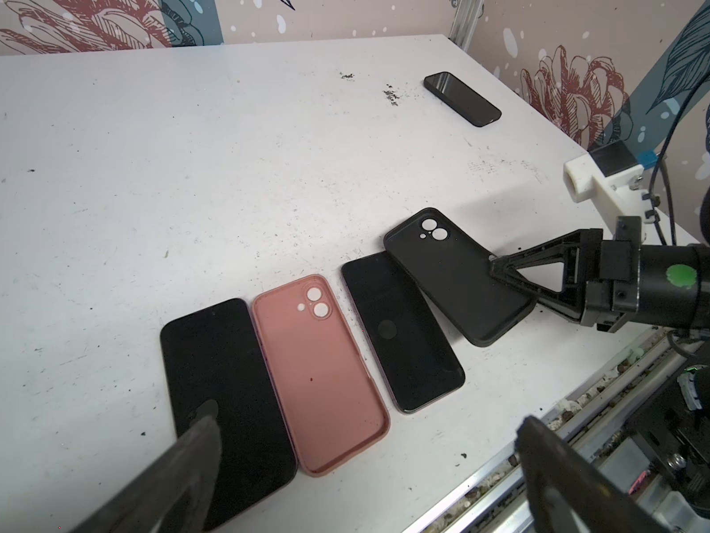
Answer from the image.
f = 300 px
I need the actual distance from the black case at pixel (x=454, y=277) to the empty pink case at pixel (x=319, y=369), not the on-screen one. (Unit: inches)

5.9

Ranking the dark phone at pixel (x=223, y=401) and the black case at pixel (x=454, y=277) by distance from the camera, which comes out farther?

black case

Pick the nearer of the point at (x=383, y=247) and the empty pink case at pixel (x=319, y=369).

empty pink case at pixel (x=319, y=369)

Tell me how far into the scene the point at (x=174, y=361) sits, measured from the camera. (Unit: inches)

9.7

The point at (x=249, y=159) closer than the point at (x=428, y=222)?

no

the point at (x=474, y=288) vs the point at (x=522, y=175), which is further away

point at (x=522, y=175)

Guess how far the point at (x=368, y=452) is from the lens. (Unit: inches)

9.3

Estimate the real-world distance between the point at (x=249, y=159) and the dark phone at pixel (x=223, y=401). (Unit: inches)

11.1

